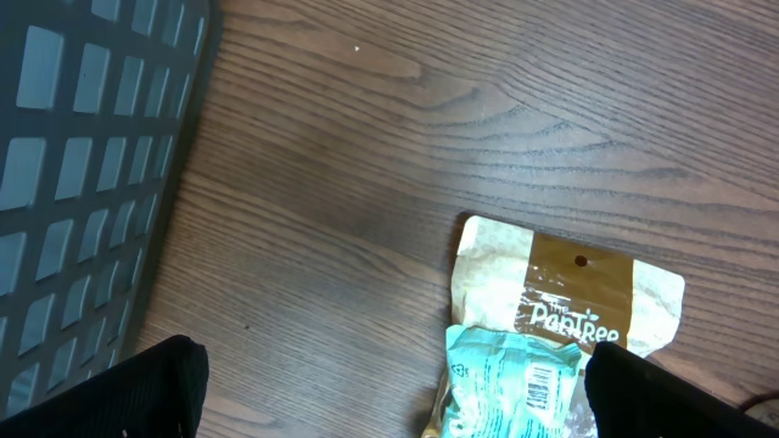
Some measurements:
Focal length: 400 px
- If the robot turns its camera a little to the left, does the teal packet near <513, 375> move toward the middle of the view?
a) no
b) yes
- a) no
- Which image half, left or right, should the arm drop a lid in so it shares a side with the teal packet near <513, 375>?
a) left
b) right
- b) right
